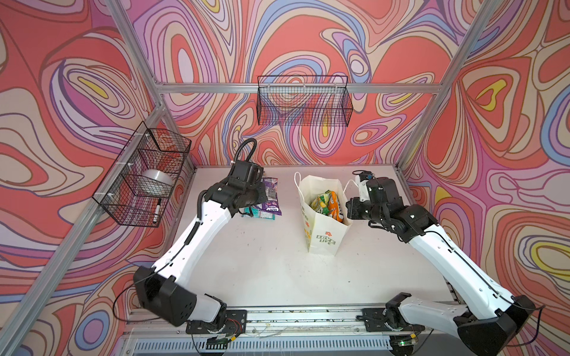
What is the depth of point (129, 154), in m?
0.74
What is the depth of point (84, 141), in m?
0.60
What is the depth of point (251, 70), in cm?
89.8
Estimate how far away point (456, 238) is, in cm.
86.1
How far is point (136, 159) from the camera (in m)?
0.76
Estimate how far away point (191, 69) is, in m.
0.88
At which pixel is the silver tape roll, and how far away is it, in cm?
(158, 177), 74.9 cm
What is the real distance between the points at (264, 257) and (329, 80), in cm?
81.2
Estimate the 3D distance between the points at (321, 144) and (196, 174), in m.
0.71
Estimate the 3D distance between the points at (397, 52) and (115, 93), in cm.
102.5
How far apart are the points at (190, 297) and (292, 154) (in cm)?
91.4
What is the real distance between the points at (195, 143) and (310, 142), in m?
0.61
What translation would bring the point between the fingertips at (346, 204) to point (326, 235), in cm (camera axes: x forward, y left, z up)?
4.5, 6.2, -11.9
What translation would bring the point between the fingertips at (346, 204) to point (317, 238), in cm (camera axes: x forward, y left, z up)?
7.0, 9.2, -13.5
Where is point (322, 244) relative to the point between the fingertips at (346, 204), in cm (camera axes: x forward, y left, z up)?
8.4, 7.0, -16.0
